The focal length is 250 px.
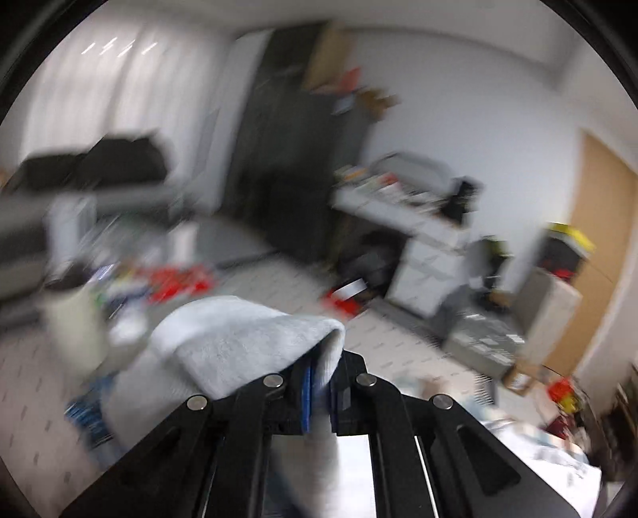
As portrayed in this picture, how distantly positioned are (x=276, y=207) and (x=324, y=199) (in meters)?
0.46

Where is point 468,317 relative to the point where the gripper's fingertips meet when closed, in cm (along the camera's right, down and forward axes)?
(89.8, 23.7, 112.4)

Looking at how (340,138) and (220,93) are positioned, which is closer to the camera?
(340,138)

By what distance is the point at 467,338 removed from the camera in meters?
1.27

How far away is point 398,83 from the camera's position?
5.365 feet

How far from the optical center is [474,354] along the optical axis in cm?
125.5

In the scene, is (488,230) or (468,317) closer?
(468,317)

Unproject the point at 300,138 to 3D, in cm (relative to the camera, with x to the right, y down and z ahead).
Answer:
(-14.7, -105.4, 173.2)

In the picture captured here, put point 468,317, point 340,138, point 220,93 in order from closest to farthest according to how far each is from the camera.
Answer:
point 468,317
point 340,138
point 220,93

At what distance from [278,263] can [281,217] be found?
0.43 metres

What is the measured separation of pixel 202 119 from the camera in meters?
2.16

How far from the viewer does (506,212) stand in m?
1.49

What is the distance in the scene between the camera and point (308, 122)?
1.66 metres

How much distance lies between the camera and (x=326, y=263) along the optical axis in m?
2.04

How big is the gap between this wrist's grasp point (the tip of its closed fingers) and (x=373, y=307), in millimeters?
1528

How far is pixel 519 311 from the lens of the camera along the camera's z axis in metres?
1.31

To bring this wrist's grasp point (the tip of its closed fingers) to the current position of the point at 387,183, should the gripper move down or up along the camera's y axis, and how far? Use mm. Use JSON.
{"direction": "up", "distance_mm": 683}

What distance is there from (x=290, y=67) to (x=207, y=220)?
167.5 centimetres

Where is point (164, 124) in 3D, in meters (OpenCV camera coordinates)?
(-1.635, -1.556, 1.865)

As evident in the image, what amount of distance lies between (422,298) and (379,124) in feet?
5.00

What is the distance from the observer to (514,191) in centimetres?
142.0

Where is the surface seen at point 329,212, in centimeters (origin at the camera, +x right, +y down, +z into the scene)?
(7.9, -44.8, 180.5)

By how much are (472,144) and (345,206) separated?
47.84 inches

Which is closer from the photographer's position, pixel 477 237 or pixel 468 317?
pixel 468 317

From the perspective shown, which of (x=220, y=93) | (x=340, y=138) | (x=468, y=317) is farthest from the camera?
(x=220, y=93)

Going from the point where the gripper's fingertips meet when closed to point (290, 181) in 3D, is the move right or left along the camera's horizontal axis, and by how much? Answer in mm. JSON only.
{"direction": "left", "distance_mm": 230}

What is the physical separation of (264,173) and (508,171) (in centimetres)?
209.5
